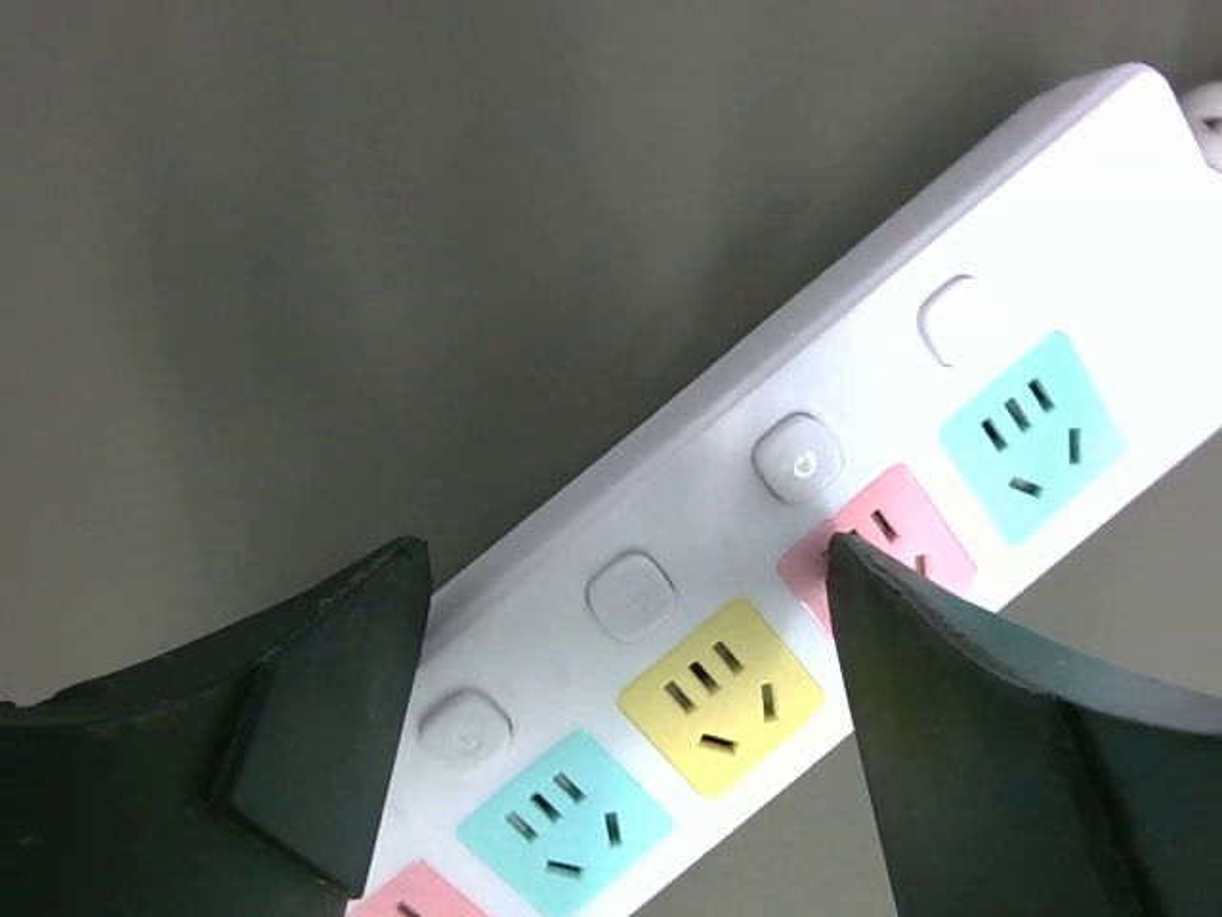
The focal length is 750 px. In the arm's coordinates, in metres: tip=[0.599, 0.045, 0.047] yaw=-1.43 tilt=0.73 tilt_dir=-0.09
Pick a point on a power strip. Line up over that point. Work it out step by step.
Power strip: pixel (1003, 363)
Where the gripper would land: (625, 555)
Error right in the image ~ 0.068 m
Error up in the image ~ 0.038 m
Image right, in the arm's axes = (cos(yaw), sin(yaw)) = (cos(-1.43), sin(-1.43)) = (0.140, -0.990)
Image up, in the arm's axes = (-sin(yaw), cos(yaw)) = (0.990, 0.140)
Move = error right * image right + error up * image up = 0.068 * (0.140, -0.990) + 0.038 * (0.990, 0.140) = (0.047, -0.062) m
New position = tip + move = (0.599, 0.045) + (0.047, -0.062) = (0.646, -0.017) m
Length of the move = sqrt(0.047**2 + (-0.062)**2) = 0.078 m
Already lined up (within 0.02 m)? 0.078 >= 0.02, so no
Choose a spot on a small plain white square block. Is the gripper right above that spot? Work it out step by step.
Small plain white square block: pixel (631, 597)
Where the gripper would land: (625, 555)
Error right in the image ~ -0.002 m
Error up in the image ~ -0.004 m
Image right, in the arm's axes = (cos(yaw), sin(yaw)) = (cos(-1.43), sin(-1.43)) = (0.140, -0.990)
Image up, in the arm's axes = (-sin(yaw), cos(yaw)) = (0.990, 0.140)
Move = error right * image right + error up * image up = -0.002 * (0.140, -0.990) + (-0.004) * (0.990, 0.140) = (-0.004, 0.001) m
New position = tip + move = (0.599, 0.045) + (-0.004, 0.001) = (0.595, 0.046) m
Length of the move = sqrt((-0.004)**2 + 0.001**2) = 0.004 m
Lined up (within 0.02 m)? 0.004 < 0.02, so yes
